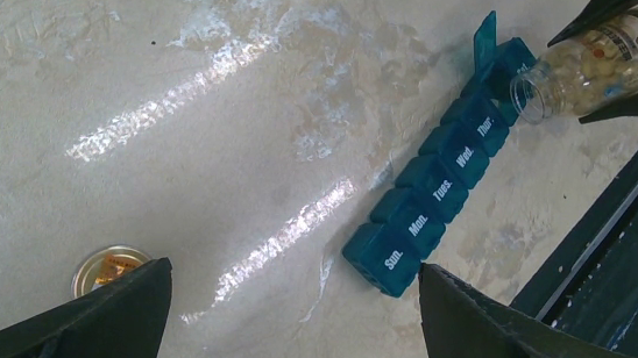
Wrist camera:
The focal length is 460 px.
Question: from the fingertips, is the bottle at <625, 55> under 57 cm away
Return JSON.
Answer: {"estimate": true}

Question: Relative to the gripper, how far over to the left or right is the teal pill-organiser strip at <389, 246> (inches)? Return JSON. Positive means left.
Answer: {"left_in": -1.9}

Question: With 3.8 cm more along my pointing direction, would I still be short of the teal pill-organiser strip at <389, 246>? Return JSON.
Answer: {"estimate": true}

